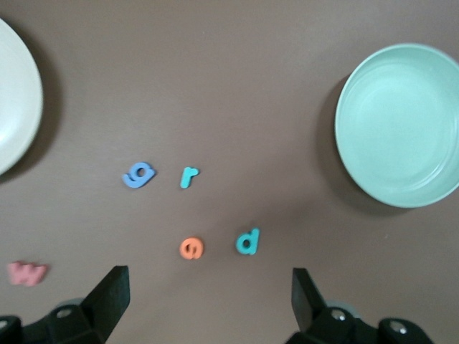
What depth does the camera see the mint-green plate at x=397, y=118 at?
(a) 17.9 cm
(b) 35.7 cm
=> b
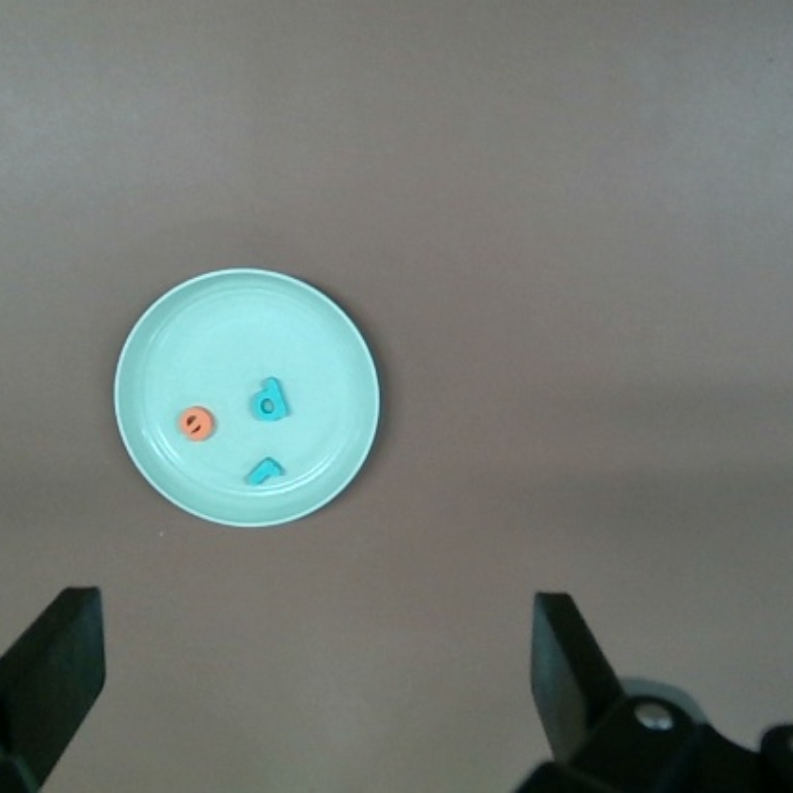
What depth does the camera see the mint-green plate at x=227, y=331 at?
(a) 38.6 cm
(b) 55.8 cm
=> b
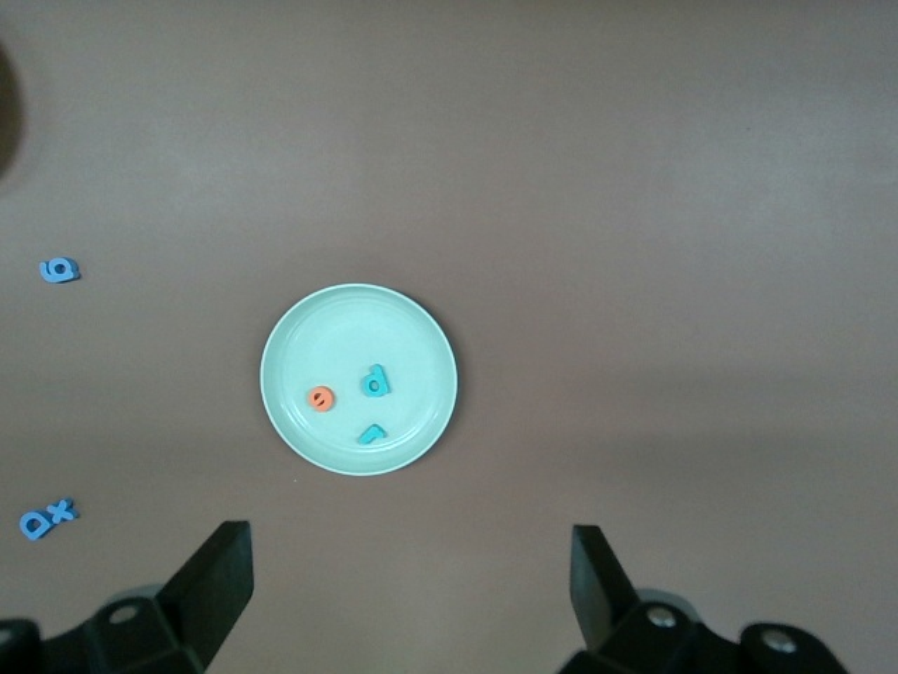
What depth does the camera see the mint-green plate at x=351, y=329 at?
(a) 55.8 cm
(b) 93.2 cm
(c) 33.3 cm
(d) 19.9 cm
=> a
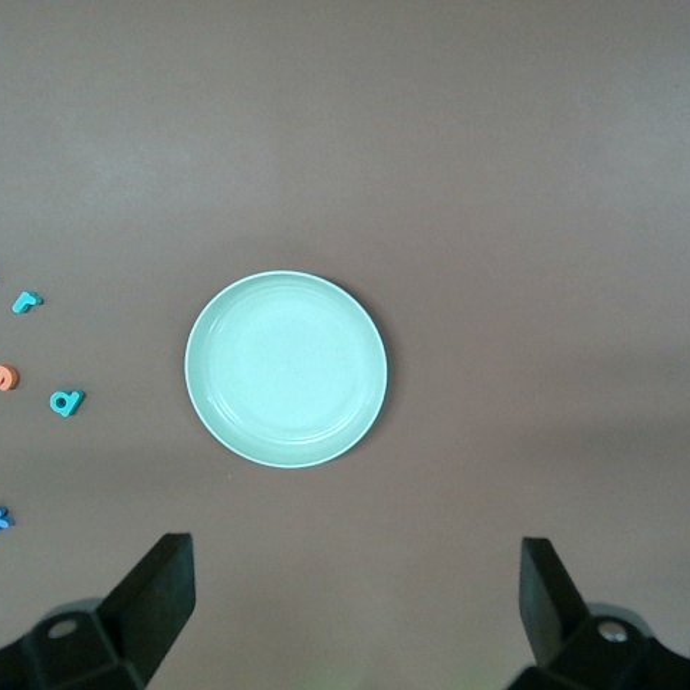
What depth does the camera see the mint-green plate at x=285, y=355 at?
(a) 56.3 cm
(b) 34.2 cm
=> a
